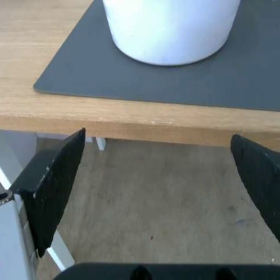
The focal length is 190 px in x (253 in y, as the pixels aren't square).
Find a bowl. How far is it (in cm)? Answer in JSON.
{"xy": [170, 32], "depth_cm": 21.8}
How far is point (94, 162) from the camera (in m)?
1.16
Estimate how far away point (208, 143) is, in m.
0.21
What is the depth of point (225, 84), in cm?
23.1
